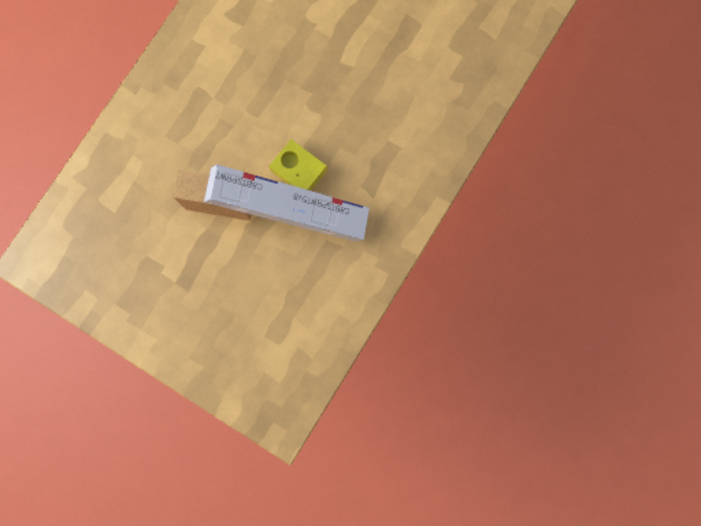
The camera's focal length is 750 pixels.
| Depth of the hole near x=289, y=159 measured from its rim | 17mm |
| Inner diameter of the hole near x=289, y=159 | 26mm |
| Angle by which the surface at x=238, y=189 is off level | 27 degrees |
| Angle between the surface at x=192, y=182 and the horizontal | 0 degrees |
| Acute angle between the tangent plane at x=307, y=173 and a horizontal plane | 1 degree |
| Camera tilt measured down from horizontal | 82 degrees |
